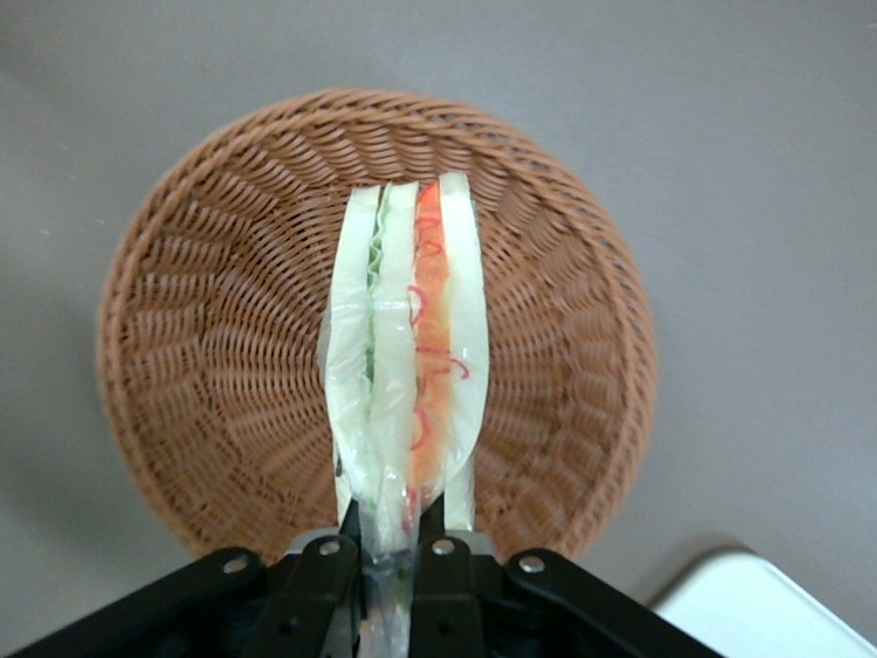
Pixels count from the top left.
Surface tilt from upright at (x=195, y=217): 32 degrees
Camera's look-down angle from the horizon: 79 degrees
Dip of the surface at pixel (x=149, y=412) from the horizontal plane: 59 degrees
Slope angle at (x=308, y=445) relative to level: 8 degrees
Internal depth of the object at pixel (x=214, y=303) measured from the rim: 0.046m
